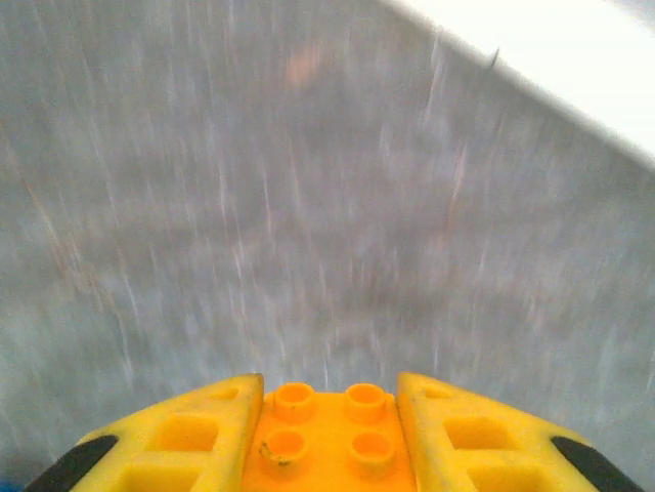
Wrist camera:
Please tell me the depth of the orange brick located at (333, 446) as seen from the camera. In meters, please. Approximately 0.074 m.
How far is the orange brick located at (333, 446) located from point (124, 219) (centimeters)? Roughly 16.6 cm.
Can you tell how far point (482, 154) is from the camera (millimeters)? The depth is 173 mm.
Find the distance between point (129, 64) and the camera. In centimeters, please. About 19.6 cm.
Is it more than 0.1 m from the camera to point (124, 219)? yes
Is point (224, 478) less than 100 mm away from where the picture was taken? yes
